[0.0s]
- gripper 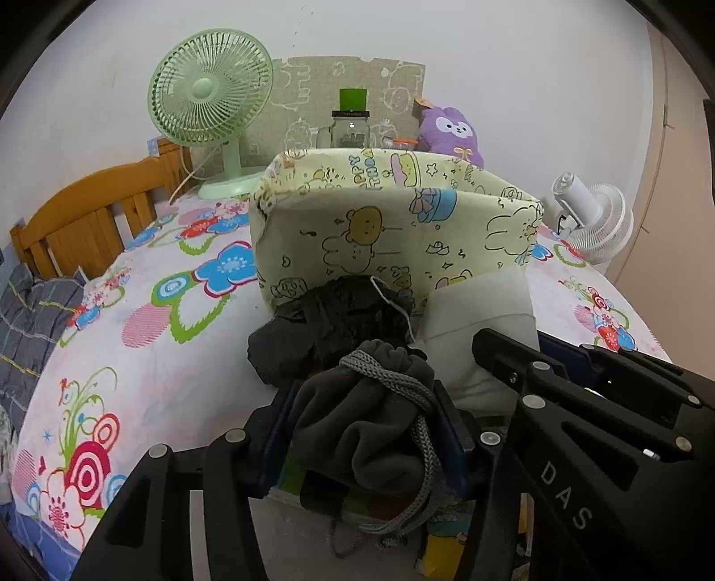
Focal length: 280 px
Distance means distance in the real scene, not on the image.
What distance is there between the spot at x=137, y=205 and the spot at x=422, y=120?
It's about 747 mm.
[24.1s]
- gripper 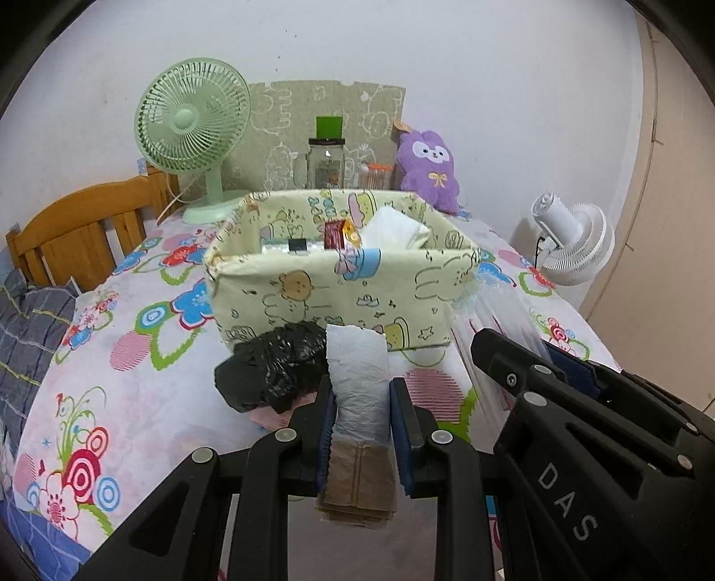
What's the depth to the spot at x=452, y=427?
The depth is 182 mm.
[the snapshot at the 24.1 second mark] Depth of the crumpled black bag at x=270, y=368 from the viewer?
It's 162 mm away.
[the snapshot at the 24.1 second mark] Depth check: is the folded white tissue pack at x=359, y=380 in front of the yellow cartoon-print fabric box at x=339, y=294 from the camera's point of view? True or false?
true
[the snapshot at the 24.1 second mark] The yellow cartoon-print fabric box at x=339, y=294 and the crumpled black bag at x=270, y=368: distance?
Best guess: 65 mm.
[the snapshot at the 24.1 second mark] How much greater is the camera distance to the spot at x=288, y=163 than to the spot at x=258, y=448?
Around 507 mm deeper.
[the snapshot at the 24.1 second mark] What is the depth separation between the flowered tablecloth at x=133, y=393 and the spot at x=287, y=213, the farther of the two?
Just about 108 mm.
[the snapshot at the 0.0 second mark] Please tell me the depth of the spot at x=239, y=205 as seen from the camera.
Maybe 389 mm.
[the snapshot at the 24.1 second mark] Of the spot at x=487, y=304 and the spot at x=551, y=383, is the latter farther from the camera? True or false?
false
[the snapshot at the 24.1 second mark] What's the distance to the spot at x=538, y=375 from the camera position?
That's 76 mm.
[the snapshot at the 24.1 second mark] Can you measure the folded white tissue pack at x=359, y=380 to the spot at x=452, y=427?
Roughly 113 mm in a straight line.
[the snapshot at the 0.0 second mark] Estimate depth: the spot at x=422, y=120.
The depth is 521 mm.
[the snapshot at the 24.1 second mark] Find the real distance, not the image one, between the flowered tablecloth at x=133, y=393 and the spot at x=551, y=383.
Just about 281 mm.
